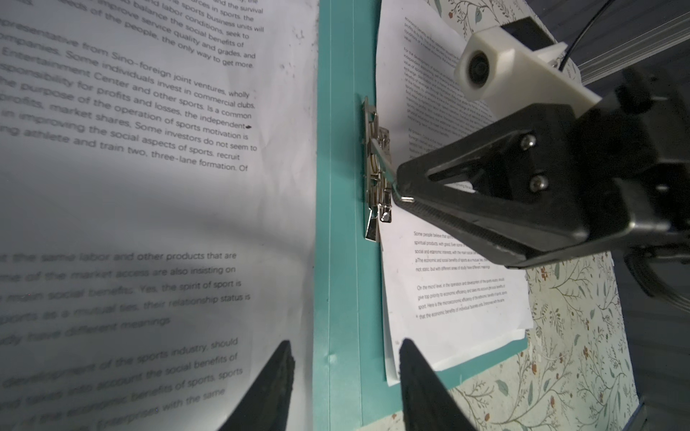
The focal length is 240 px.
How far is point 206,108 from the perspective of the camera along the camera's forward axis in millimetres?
124

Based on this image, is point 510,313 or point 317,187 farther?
point 510,313

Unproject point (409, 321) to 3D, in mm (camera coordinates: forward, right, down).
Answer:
(175, 46, 71)

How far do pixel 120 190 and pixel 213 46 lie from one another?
84 millimetres

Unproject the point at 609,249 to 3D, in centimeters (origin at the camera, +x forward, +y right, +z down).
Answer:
(10.9, 11.9, 1.4)

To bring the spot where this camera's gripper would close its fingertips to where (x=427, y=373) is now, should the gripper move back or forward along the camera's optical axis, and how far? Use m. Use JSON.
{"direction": "back", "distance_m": 0.019}

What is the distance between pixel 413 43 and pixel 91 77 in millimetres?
232

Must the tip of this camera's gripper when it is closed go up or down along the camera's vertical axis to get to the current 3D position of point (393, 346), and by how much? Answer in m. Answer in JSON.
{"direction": "down", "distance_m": 0.033}

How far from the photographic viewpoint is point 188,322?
10.8 cm

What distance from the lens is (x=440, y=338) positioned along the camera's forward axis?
19.1 cm

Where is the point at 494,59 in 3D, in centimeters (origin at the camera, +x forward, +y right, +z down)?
(15.1, 9.3, -9.1)

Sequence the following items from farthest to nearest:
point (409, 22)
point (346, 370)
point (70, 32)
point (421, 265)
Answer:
point (409, 22)
point (421, 265)
point (346, 370)
point (70, 32)

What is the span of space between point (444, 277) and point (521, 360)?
0.525ft

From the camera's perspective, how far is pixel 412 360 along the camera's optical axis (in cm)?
8.1

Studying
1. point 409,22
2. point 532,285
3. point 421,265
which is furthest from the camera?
point 532,285

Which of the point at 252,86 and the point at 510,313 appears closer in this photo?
the point at 252,86

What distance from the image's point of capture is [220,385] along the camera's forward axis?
111mm

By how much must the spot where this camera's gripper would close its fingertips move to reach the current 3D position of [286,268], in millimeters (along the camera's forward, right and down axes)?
(41, -32, -23)

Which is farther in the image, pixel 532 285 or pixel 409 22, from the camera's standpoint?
pixel 532 285

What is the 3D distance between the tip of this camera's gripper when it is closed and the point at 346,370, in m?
0.064

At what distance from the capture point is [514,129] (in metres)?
0.120

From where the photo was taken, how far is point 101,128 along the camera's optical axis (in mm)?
101

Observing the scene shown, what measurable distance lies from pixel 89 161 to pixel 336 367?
151 millimetres

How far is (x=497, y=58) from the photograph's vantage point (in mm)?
149

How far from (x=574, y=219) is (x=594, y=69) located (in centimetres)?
83.5

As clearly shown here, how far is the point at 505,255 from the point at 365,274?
0.083 m

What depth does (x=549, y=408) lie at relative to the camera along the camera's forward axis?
0.283 m
